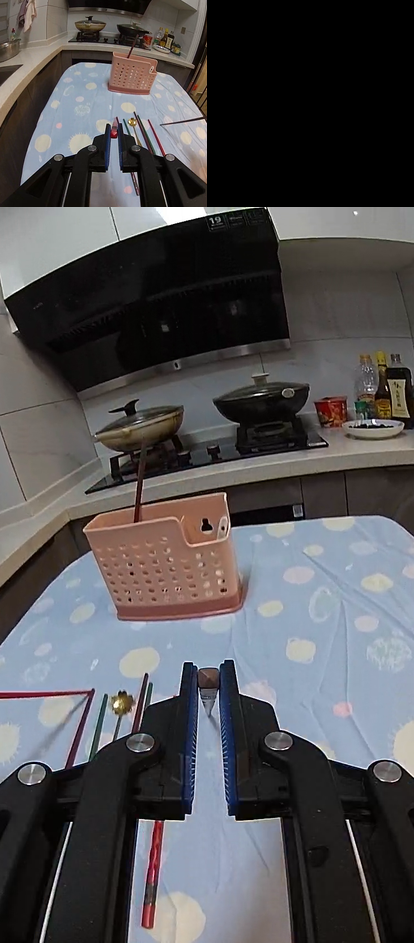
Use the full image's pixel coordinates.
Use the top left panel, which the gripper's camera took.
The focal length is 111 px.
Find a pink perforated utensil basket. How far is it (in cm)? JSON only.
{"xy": [132, 75], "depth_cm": 40.7}
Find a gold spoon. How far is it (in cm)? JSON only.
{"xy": [132, 122], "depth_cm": 33.1}
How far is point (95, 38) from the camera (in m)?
0.970
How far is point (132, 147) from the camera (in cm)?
7.4
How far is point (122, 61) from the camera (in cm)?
37.1
